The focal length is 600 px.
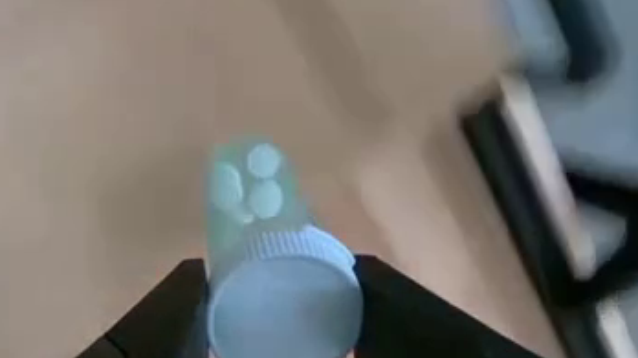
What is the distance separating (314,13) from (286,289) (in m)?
0.09

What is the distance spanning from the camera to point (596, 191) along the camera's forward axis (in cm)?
38.2

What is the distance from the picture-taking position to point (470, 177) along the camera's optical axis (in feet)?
1.16

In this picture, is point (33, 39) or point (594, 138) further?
point (594, 138)

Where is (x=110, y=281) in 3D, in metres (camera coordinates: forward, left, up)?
(0.153, 0.056, -0.028)

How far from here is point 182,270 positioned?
0.318 feet

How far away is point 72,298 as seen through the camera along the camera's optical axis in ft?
0.49

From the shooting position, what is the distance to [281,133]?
0.16 meters

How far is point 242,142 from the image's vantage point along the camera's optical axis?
0.15 meters

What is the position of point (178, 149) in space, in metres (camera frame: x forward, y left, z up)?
(0.153, 0.037, 0.008)

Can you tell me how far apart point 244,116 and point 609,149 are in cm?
31.4

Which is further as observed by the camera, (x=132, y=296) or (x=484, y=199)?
(x=484, y=199)

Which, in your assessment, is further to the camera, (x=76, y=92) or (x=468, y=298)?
(x=468, y=298)

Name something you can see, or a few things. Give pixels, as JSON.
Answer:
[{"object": "teal medicine bottle", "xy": [253, 199]}]

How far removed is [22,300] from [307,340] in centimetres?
9.3

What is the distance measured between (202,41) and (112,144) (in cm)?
3.5

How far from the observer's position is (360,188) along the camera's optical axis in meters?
0.33

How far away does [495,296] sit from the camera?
0.38 m
